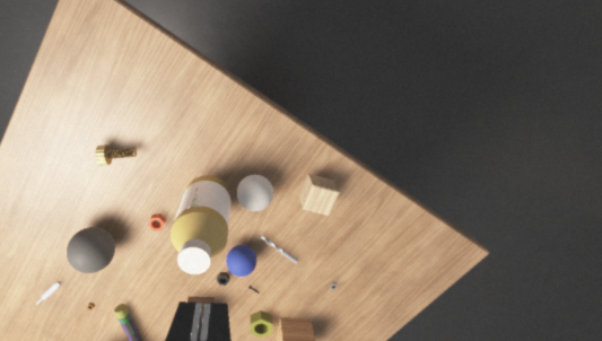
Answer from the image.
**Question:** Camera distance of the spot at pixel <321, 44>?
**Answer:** 98.8 centimeters.

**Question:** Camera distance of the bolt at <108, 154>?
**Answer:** 36.1 centimeters.

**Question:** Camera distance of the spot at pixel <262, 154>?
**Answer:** 40.8 centimeters.

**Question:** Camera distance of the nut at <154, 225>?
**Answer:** 41.9 centimeters.

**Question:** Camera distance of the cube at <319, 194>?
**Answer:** 40.3 centimeters.

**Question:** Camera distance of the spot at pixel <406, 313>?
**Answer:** 54.2 centimeters.

